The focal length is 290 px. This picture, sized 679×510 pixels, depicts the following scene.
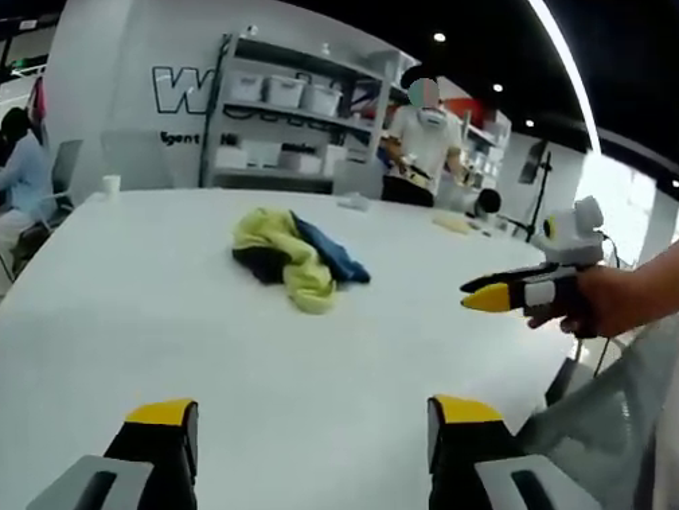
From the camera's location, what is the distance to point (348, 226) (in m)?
0.91

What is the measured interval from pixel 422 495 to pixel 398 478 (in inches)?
1.18

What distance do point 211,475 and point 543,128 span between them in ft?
22.71

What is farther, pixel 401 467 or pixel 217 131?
pixel 217 131

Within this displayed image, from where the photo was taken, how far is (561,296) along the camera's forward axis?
22.6cm

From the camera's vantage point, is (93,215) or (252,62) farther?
(252,62)

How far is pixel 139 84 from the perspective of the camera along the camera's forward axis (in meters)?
1.71

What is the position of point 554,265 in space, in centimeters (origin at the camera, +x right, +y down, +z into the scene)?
(24.6, 0.8, 25.7)

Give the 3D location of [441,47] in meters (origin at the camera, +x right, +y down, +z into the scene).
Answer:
(1.546, -3.037, 3.163)

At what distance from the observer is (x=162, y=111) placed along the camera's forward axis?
196.2 cm

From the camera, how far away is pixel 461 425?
0.08 m

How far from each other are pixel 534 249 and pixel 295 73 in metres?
2.70

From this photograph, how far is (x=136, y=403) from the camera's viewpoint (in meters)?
0.19

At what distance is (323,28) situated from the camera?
2.43m

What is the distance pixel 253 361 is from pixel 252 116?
2.75 meters

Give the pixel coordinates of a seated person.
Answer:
(18, 179)

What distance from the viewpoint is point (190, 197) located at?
35.60 inches

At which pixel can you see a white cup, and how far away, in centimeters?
(112, 182), 68.3 centimeters

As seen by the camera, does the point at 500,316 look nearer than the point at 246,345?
No
